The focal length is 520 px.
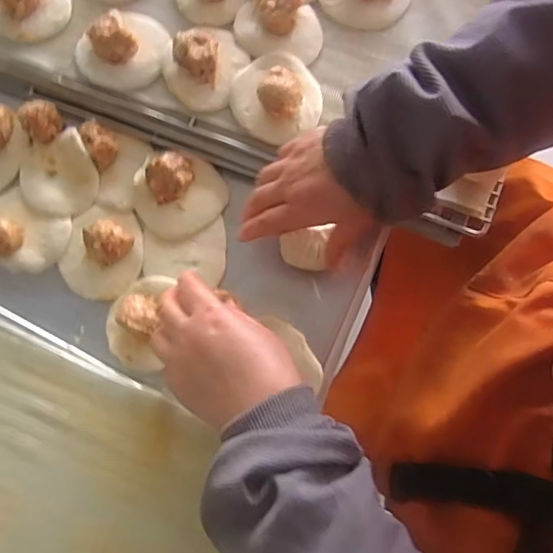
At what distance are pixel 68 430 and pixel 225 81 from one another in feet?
1.15

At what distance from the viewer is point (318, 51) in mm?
528

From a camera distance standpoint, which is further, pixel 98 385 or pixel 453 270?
pixel 453 270

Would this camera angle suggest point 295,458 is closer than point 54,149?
Yes

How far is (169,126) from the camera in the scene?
1.706 feet

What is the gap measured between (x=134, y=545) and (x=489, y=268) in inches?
16.32

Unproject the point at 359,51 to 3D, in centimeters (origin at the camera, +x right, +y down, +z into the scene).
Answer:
(8.3, -22.6, 52.5)

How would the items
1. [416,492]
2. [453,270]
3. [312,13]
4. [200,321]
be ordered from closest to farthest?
[200,321] → [416,492] → [312,13] → [453,270]

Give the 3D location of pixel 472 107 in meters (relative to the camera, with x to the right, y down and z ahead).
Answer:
(0.120, -0.104, 0.319)

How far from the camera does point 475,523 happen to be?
44.1cm

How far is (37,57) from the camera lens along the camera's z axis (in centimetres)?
53.3

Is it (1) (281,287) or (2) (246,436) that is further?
(1) (281,287)

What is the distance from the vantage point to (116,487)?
40.7 cm

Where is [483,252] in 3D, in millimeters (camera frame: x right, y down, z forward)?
(225, -26, 567)

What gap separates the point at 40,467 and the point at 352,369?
39.9cm

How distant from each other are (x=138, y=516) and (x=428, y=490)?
25.2cm

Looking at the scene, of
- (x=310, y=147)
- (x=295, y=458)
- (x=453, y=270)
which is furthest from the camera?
(x=453, y=270)

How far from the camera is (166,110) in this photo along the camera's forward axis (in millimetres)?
518

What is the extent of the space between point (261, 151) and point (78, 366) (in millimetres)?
256

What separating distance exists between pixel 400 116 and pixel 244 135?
21.4 centimetres

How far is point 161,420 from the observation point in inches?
16.04

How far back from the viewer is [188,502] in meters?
0.40

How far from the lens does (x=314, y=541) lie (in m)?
0.28
